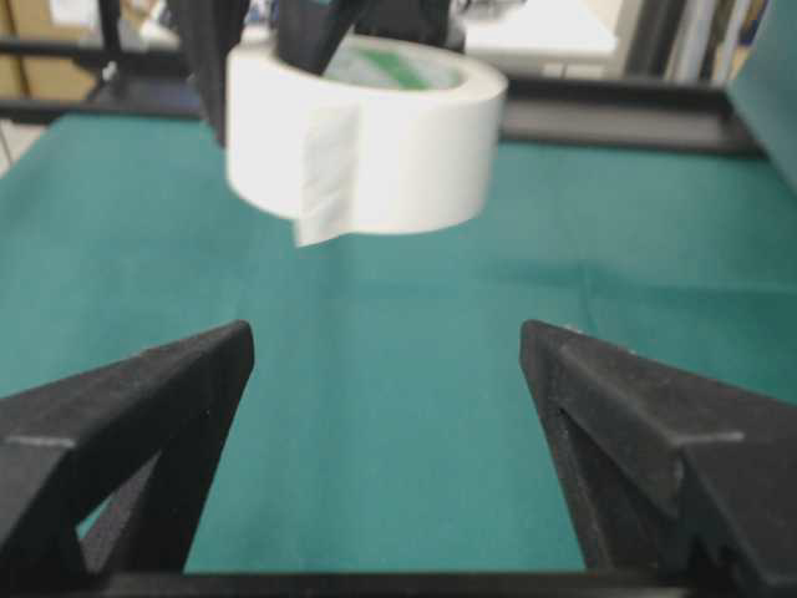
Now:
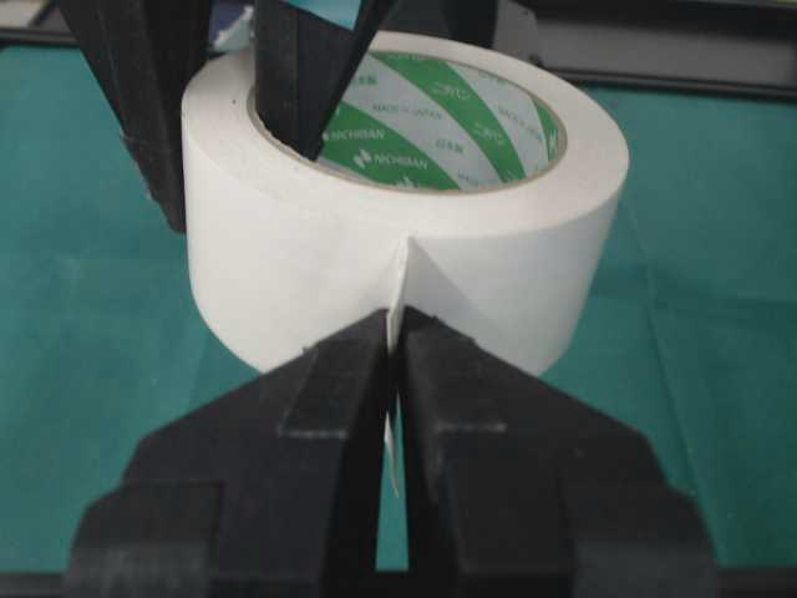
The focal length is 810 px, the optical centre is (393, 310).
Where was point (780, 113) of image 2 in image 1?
[696, 161]
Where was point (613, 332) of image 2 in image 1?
[555, 307]
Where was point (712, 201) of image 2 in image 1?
[638, 220]
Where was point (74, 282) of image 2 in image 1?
[126, 275]
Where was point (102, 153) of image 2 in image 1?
[143, 188]
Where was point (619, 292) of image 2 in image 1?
[561, 281]
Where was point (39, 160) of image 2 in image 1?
[92, 192]
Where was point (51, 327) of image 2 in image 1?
[110, 304]
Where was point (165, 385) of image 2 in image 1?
hidden
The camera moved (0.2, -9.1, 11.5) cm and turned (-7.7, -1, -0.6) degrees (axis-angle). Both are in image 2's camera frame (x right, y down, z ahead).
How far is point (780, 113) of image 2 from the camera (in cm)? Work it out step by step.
Match in image 1: (696, 161)
Lens distortion: small
Corrected for the turn = (696, 161) rotated by (7.7, 1, 0.6) degrees = (725, 47)
Parallax in y = 47 - 113 = -66 px
Pixels from centre = 47 - 310 = -263 px
Depth = (focal length × move down - pixels from centre × move ahead) / parallax = (810 × (-9.1) - (-263) × 11.5) / (-66) = (-7371 - (-3024.5)) / (-66) = -4346.5 / (-66) = 65.9 cm
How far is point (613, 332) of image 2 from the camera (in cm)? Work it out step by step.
Match in image 1: (555, 307)
Lens distortion: small
Corrected for the turn = (555, 307) rotated by (7.7, 1, 0.6) degrees = (572, 199)
Parallax in y = 199 - 332 = -133 px
Pixels from centre = 199 - 310 = -111 px
Depth = (focal length × move down - pixels from centre × move ahead) / parallax = (810 × (-9.1) - (-111) × 11.5) / (-133) = (-7371 - (-1276.5)) / (-133) = -6094.5 / (-133) = 45.8 cm
